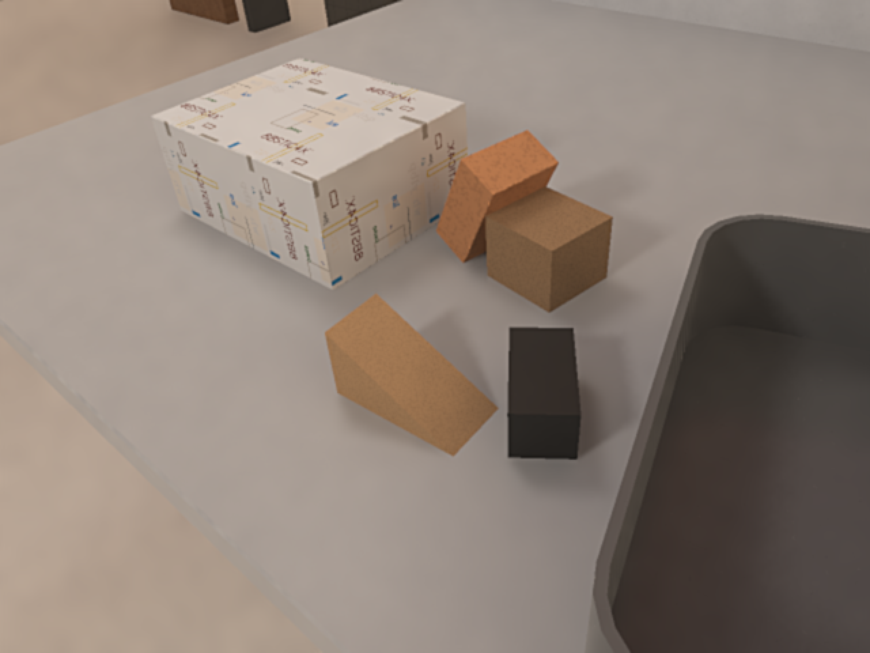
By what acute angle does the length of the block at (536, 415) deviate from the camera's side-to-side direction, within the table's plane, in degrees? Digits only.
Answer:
85
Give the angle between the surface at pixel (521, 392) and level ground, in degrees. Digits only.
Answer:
0
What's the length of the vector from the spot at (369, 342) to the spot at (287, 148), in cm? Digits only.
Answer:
17.4
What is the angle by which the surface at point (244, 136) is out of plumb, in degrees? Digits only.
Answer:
90
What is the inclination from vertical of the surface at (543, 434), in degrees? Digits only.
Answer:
0
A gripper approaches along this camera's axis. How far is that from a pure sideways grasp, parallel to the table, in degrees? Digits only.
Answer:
39
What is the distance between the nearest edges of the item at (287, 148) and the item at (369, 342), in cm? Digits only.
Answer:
8.1
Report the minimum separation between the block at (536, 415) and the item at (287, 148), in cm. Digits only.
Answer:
14.9
